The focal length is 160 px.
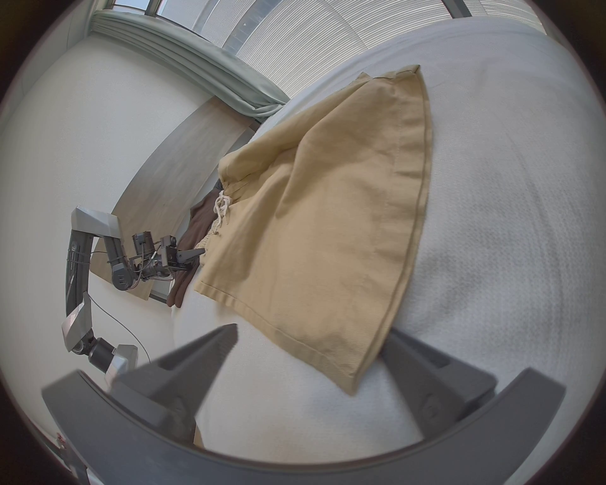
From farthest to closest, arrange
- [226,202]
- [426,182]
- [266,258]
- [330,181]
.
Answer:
1. [226,202]
2. [266,258]
3. [330,181]
4. [426,182]

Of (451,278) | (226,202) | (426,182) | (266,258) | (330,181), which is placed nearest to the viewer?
(451,278)

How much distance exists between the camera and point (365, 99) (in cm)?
10.7

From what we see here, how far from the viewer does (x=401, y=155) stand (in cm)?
9.7

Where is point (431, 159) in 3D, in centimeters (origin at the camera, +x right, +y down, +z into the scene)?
(8.2, -5.3, 8.0)

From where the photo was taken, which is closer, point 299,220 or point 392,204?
point 392,204

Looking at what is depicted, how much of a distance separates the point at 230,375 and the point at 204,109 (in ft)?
4.850

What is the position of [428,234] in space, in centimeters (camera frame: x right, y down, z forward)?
(6.2, -0.4, 6.9)

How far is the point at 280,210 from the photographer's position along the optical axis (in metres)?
0.180

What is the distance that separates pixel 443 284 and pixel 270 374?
117 mm

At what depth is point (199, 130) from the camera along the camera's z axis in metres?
0.862

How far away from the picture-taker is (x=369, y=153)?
118mm

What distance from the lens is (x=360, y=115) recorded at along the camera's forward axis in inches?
4.54

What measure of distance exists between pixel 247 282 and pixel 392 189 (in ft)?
0.509

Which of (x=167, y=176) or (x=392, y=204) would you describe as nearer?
(x=392, y=204)

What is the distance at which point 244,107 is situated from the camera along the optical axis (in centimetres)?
95.4

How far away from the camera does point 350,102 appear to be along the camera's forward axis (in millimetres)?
114

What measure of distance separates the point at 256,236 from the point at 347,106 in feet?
0.533

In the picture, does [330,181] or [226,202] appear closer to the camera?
[330,181]

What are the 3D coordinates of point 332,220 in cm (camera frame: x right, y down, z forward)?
(2.2, -1.7, 12.0)

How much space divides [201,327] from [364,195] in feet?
0.921

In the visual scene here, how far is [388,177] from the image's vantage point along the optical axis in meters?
0.099

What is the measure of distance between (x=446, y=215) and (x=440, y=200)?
0.010 meters
